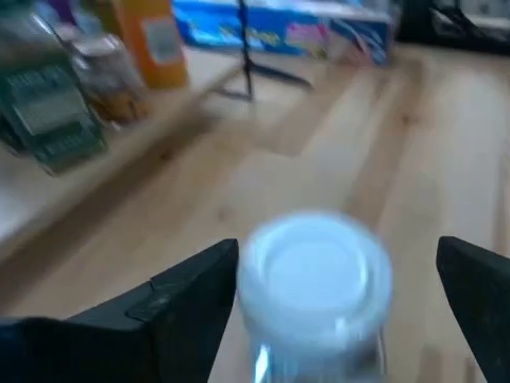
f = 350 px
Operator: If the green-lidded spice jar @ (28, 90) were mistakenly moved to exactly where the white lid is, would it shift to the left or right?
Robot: right
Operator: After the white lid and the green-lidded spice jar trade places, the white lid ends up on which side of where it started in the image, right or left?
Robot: left
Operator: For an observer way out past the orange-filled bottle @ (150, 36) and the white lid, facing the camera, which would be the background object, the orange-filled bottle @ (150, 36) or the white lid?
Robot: the white lid
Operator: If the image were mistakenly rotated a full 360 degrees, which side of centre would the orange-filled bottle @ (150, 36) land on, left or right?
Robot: left
